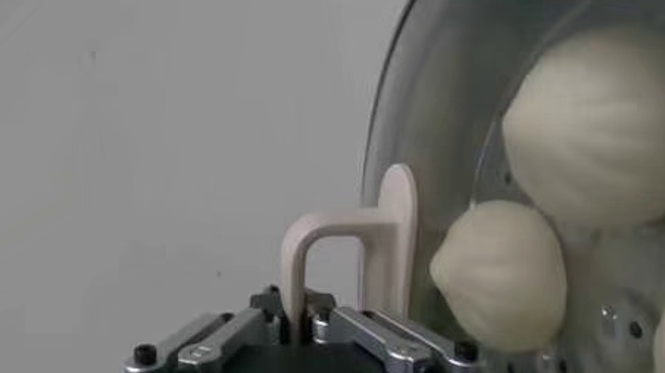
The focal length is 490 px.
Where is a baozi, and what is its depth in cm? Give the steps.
Pixel: (498, 266)
Edge pixels: (467, 212), (545, 343)
Size in the image = sqrt((545 - 467)^2 + (343 - 212)^2) = 152 px
Physical size: about 7.2 cm
Depth = focal length * physical size / size in the image = 490 * 7.2 / 152 = 23.2 cm
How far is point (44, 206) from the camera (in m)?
0.511
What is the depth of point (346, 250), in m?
0.531
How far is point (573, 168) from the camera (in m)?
0.174
